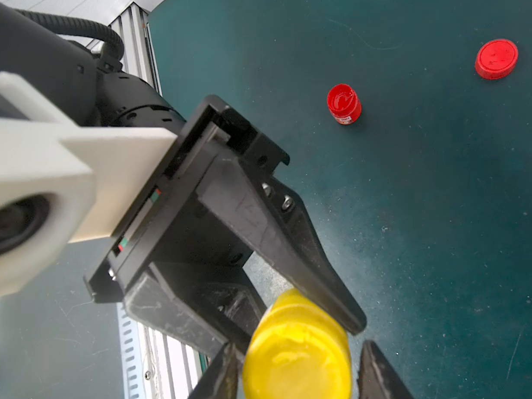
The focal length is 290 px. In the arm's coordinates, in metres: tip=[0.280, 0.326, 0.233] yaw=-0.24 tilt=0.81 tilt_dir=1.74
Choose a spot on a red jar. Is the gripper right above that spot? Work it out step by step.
Red jar: at (343, 104)
Going straight down, the gripper lands at: (292, 359)
Offset right in the image ~ -0.017 m, ignoring height (the point only appears right of the landing spot because of the viewpoint)
Offset up in the image ~ 0.192 m
Image right, in the arm's axes = (cos(yaw), sin(yaw)) = (cos(-0.24), sin(-0.24)) = (0.971, -0.238)
Image up, in the arm's axes = (-sin(yaw), cos(yaw)) = (0.238, 0.971)
Move = offset right * image right + offset up * image up = -0.017 * (0.971, -0.238) + 0.192 * (0.238, 0.971) = (0.029, 0.190) m
Goal = tip + move = (0.280, 0.326) + (0.029, 0.190) = (0.309, 0.516) m
Distance to move = sqrt(0.029**2 + 0.190**2) = 0.192 m
Lined up (within 0.02 m)? 0.192 >= 0.02, so no
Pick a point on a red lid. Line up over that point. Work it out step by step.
Red lid: at (497, 59)
Going straight down, the gripper lands at: (292, 359)
Offset right in the image ~ 0.128 m
Offset up in the image ~ 0.214 m
Image right, in the arm's axes = (cos(yaw), sin(yaw)) = (cos(-0.24), sin(-0.24)) = (0.971, -0.238)
Image up, in the arm's axes = (-sin(yaw), cos(yaw)) = (0.238, 0.971)
Move = offset right * image right + offset up * image up = 0.128 * (0.971, -0.238) + 0.214 * (0.238, 0.971) = (0.175, 0.177) m
Goal = tip + move = (0.280, 0.326) + (0.175, 0.177) = (0.455, 0.503) m
Distance to move = sqrt(0.175**2 + 0.177**2) = 0.249 m
Already lined up (within 0.02 m)? 0.249 >= 0.02, so no
